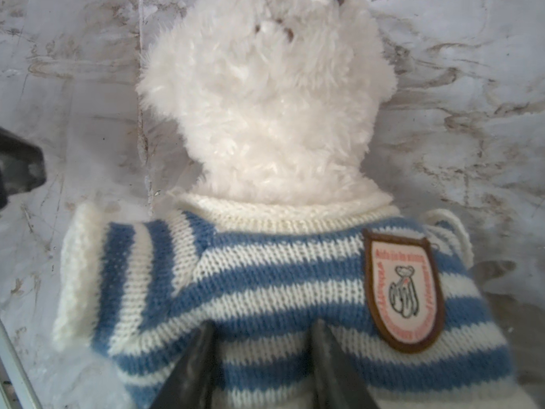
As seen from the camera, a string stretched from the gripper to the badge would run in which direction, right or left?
right
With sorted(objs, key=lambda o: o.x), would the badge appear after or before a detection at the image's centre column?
after
